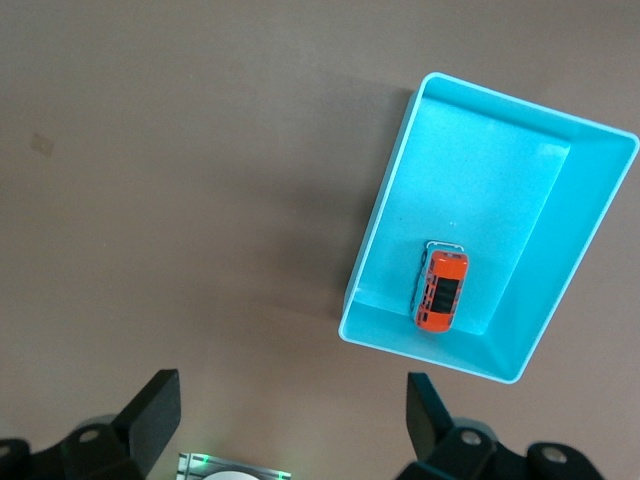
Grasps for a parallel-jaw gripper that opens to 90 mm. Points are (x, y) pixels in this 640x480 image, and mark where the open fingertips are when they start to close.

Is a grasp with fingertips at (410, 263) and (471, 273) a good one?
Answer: Yes

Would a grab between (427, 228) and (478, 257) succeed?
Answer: No

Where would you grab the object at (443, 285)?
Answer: [[405, 281], [468, 292]]

